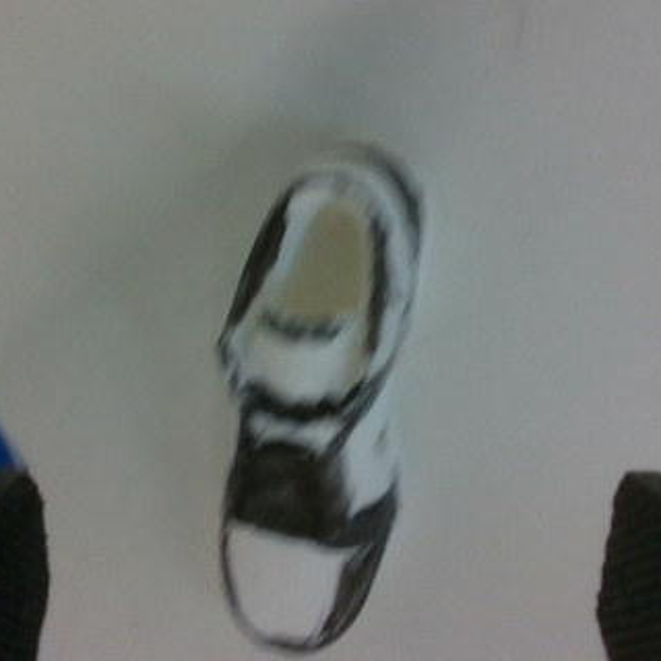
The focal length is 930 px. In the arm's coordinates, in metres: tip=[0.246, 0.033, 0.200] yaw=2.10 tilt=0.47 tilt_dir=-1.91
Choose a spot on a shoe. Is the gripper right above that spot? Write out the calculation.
Shoe: at (321, 364)
Where the gripper would land: (472, 395)
Error right in the image ≈ -0.031 m
Error up in the image ≈ 0.014 m
Image right, in the arm's axes = (cos(yaw), sin(yaw)) = (cos(2.10), sin(2.10)) = (-0.505, 0.863)
Image up, in the arm's axes = (-sin(yaw), cos(yaw)) = (-0.863, -0.505)
Move = error right * image right + error up * image up = -0.031 * (-0.505, 0.863) + 0.014 * (-0.863, -0.505) = (0.004, -0.034) m
New position = tip + move = (0.246, 0.033) + (0.004, -0.034) = (0.250, -0.001) m
Length of the move = sqrt(0.004^2 + (-0.034)^2) = 0.034 m
Lined up (within 0.02 m)? 0.034 >= 0.02, so no
